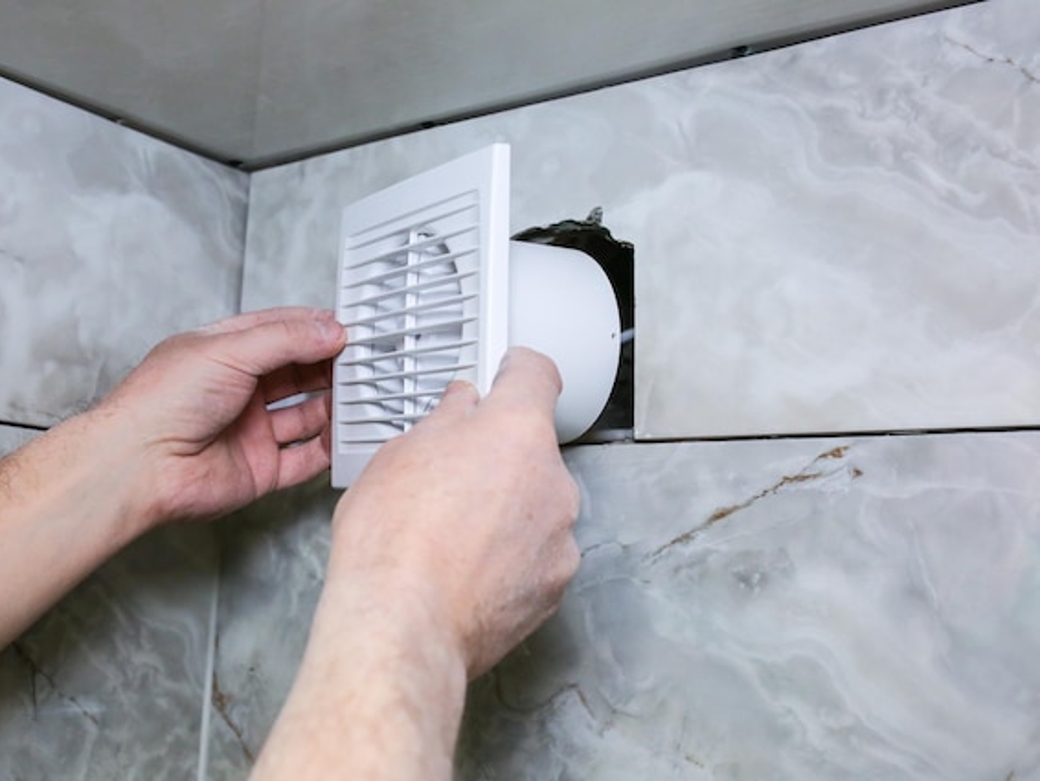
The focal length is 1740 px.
Kindly provide the distance between the point at (938,68) and the white vent cover seen at (418,302). 27.3cm
Depth estimate for the white vent cover, please. 84.7cm
what is distance of the point at (192,179) to the camera 107.6cm
Please verify whether the lens is less than 200cm from the point at (938,68). Yes
Please determine how far apart the point at (914,427) and the point at (192,179) are. 48.4cm
